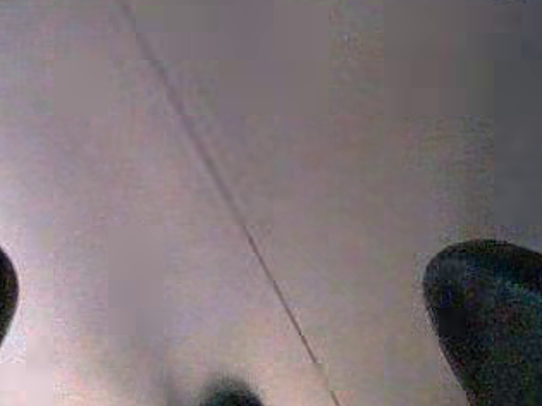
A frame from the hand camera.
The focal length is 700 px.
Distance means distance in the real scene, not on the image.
1. Please give distance of pixel x=343, y=282 from pixel x=184, y=98.
21.8 centimeters
2. How far is pixel x=0, y=313 from me, looking through this camera?
9.8 centimeters
3. How far does pixel x=343, y=282 lie from the point of view of this shot?
61.7 centimeters
4. is pixel x=110, y=184 closer than 30 centimeters to the camera
Nope
5. How much distance separates the camera from pixel x=184, y=98?
63.9 centimeters
6. Quick one: depth of pixel x=245, y=363?
60.7 centimeters
7. Give the 3D distance separating pixel x=245, y=363 and pixel x=0, y=313.
52.4 centimeters
